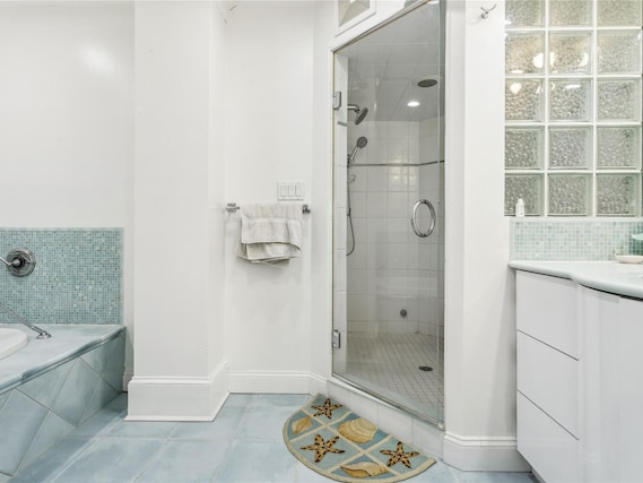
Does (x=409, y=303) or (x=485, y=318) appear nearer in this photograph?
(x=485, y=318)

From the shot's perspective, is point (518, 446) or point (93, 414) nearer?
point (518, 446)

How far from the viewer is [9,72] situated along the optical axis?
2005 millimetres

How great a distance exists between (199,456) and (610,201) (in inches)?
79.8

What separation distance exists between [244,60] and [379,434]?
2.14 m

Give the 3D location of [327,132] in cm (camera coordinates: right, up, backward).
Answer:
(3, 61, -186)

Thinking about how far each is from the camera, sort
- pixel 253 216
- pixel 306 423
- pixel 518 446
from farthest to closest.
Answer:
pixel 253 216 → pixel 306 423 → pixel 518 446

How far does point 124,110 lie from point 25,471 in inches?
70.6

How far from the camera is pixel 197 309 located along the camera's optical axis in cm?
168

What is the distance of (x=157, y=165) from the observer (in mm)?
1682

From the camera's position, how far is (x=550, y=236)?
1333 mm

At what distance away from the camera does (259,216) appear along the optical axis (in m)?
1.88

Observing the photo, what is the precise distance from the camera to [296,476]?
1250 millimetres

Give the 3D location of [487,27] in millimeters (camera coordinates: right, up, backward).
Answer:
(649, 833, -1279)

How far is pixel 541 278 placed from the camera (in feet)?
3.73

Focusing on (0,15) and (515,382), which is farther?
(0,15)

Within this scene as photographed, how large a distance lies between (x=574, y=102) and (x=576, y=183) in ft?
1.13

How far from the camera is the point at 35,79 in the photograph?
6.55 feet

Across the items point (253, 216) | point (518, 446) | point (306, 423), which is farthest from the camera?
point (253, 216)

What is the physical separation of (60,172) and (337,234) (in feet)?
5.55

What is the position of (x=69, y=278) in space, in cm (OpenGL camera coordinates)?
(-148, -22, -196)

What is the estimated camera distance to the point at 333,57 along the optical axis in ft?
6.12

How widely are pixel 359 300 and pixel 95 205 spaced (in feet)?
5.46
